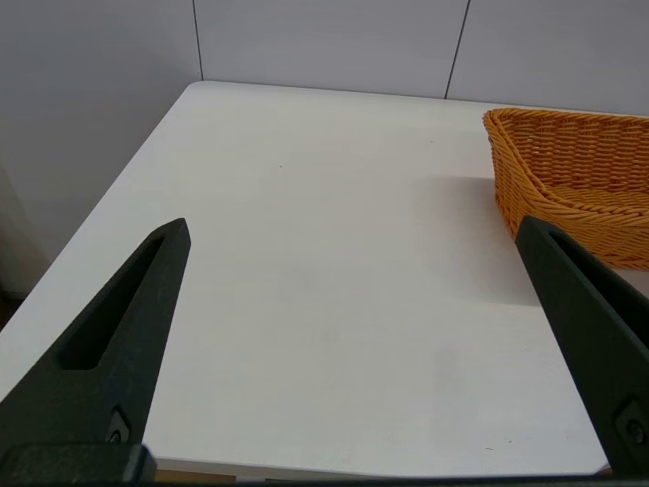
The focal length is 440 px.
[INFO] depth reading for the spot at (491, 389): 13 in
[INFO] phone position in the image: not found
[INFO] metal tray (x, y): no metal tray in view
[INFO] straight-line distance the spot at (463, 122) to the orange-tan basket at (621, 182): 9 in
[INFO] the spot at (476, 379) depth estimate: 13 in
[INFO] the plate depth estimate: not in view
